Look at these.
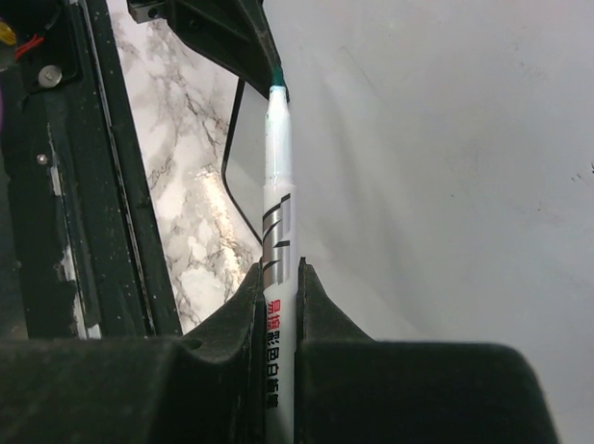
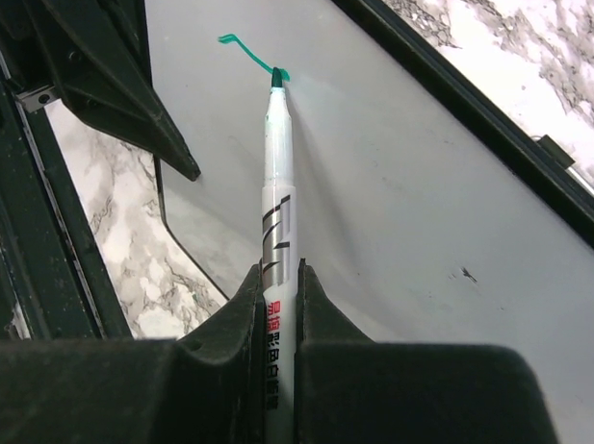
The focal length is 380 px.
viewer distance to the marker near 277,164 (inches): 4
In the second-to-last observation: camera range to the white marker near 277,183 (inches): 5
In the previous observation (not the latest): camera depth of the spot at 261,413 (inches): 4
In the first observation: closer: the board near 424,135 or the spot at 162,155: board near 424,135
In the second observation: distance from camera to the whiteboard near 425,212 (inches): 4
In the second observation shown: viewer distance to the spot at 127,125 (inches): 8
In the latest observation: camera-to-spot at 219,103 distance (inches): 6
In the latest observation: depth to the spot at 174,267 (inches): 15
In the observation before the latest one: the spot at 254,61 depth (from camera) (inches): 8
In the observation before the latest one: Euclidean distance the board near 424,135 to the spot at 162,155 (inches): 13
